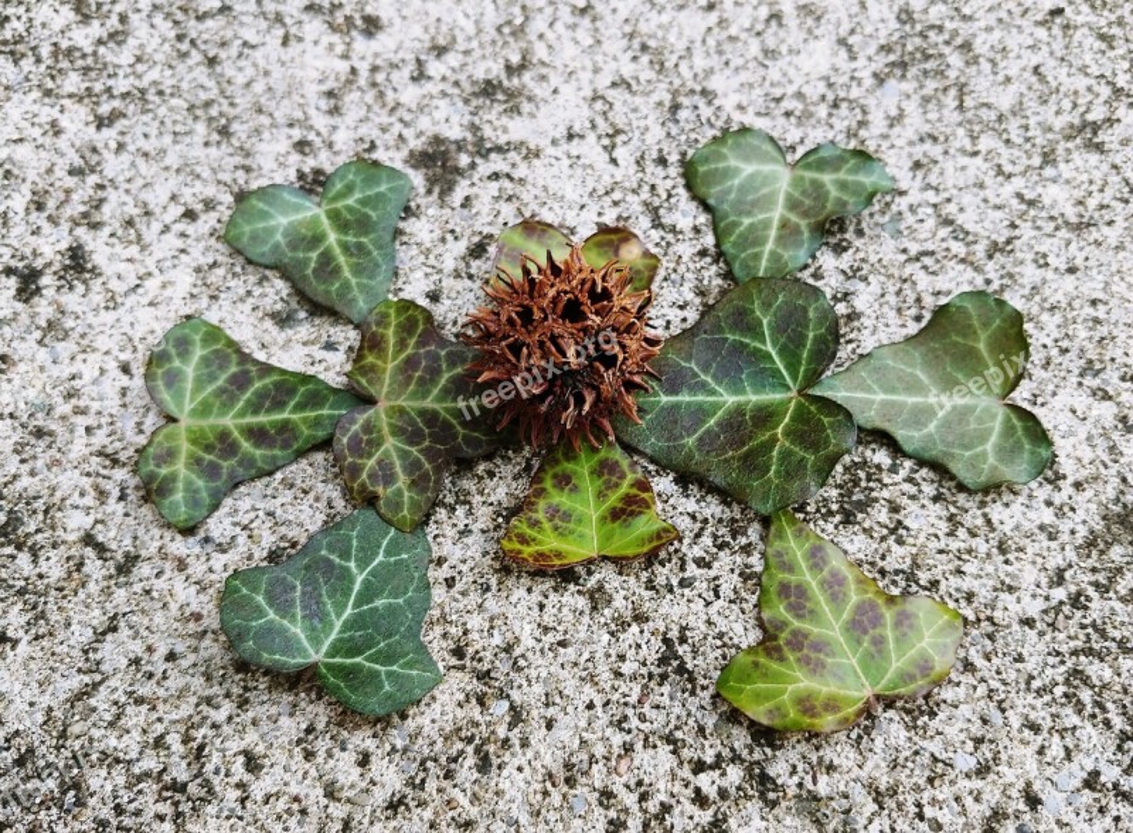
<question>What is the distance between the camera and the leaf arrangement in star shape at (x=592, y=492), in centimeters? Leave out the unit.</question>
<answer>22.3</answer>
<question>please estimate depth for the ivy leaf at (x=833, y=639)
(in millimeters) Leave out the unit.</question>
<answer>214</answer>
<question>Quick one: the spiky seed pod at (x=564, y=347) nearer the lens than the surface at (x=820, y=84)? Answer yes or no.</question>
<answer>Yes</answer>
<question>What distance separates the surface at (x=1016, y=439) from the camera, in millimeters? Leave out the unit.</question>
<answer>225</answer>
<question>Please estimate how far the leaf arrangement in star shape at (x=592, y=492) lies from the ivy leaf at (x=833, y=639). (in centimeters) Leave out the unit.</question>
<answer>4.8</answer>
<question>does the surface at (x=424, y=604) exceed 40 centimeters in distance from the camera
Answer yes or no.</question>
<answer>No</answer>
